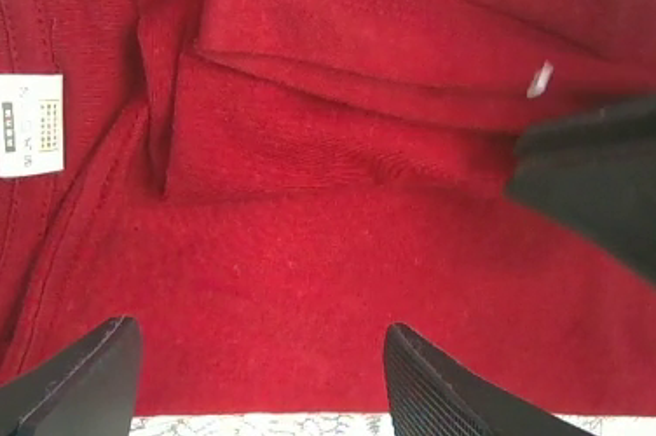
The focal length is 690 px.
what side of the gripper is the red cloth near (x=300, y=25) on, horizontally speaking, in this image? Answer: right
Relative to the gripper, is the white label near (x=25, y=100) positioned on the left or the right in this image? Answer: left
Would the fingertips overshoot the red cloth near (x=300, y=25) if the gripper advanced 0.06 m? True or false? Answer: False.
Toward the white label in the image: is the red cloth near (x=300, y=25) moved up or down? Answer: down
